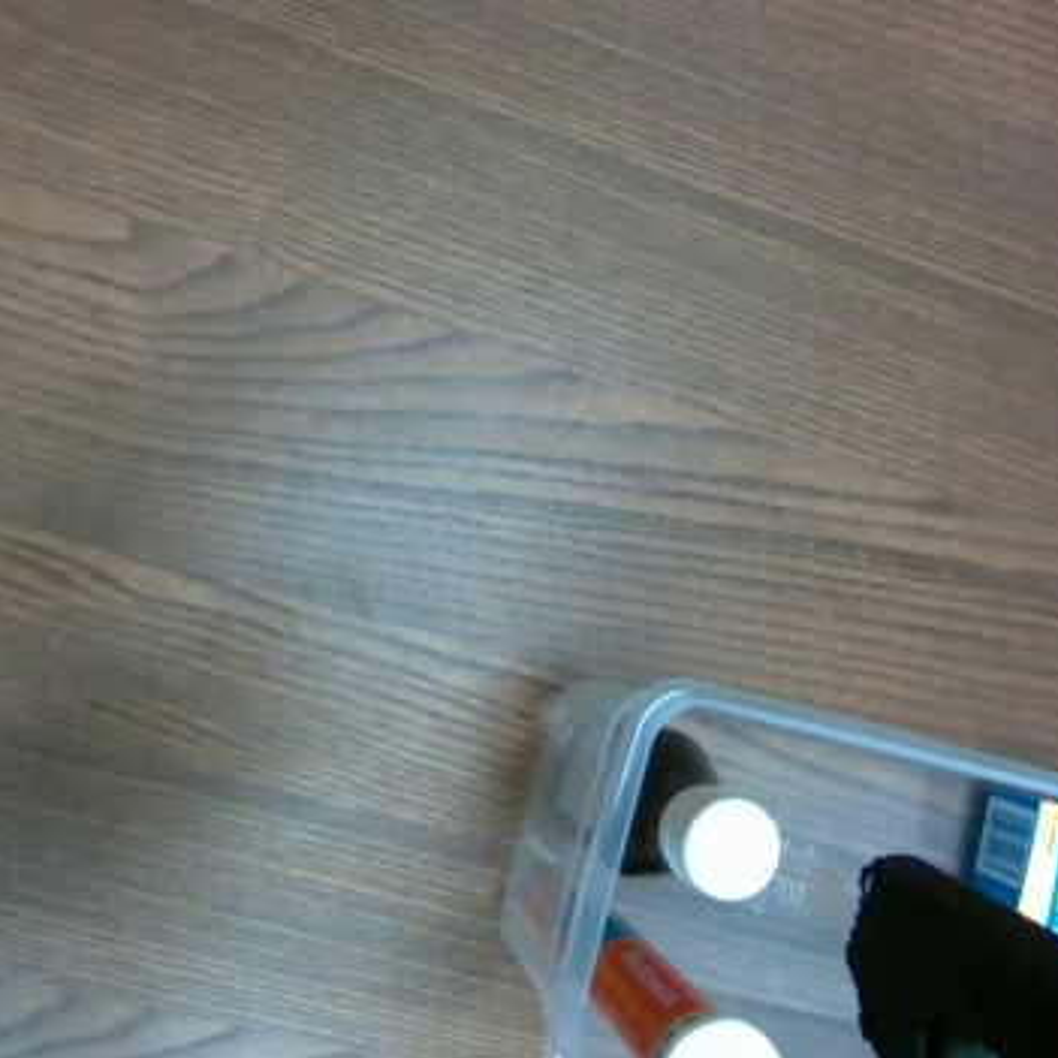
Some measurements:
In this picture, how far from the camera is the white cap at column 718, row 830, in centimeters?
I'd estimate 28.1 centimeters.
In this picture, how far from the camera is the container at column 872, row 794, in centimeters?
I'd estimate 41.8 centimeters.
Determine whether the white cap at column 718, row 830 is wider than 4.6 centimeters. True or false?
false
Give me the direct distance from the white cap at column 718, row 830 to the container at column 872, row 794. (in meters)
0.179 meters or so.
